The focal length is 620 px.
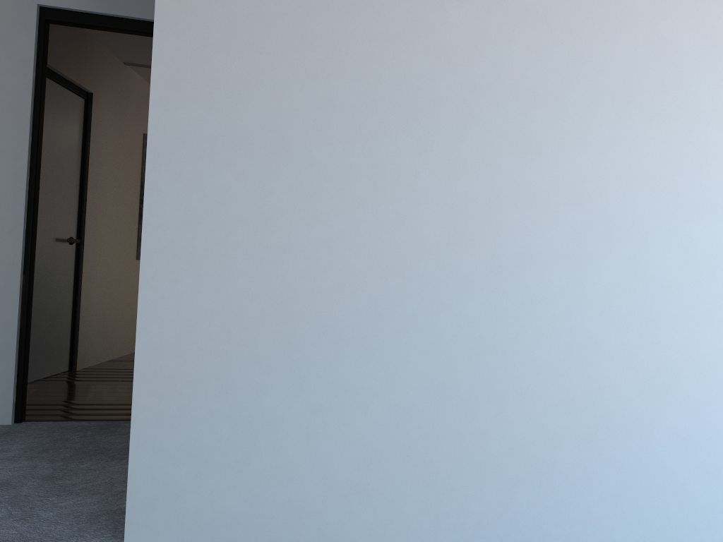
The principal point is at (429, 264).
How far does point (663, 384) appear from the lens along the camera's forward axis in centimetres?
197

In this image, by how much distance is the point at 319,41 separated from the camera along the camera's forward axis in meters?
1.89

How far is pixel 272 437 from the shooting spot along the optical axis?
6.09 feet

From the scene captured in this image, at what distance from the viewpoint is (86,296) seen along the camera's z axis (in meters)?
4.74

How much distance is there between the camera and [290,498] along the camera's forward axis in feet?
6.10

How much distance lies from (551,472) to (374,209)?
0.98 meters

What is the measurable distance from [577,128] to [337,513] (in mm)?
1399

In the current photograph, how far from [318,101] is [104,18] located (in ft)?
6.64

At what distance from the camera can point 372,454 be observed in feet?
6.18

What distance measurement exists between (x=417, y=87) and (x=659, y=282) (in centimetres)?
98

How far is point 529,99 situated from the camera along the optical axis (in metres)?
1.94

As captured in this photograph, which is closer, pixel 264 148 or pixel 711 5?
pixel 264 148

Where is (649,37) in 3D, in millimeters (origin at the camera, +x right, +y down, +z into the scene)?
(704, -728, 1984)

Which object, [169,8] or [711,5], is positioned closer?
[169,8]

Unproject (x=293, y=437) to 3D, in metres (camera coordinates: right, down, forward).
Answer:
(-0.41, 0.52, 1.86)

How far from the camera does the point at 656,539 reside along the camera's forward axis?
1957 millimetres

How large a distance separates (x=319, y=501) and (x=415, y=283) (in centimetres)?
72

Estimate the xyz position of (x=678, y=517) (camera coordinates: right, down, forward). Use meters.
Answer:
(0.79, 0.80, 1.97)

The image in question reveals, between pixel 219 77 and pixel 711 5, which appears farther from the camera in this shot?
pixel 711 5

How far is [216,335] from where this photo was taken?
1849 millimetres

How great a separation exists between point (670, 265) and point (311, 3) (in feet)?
4.54
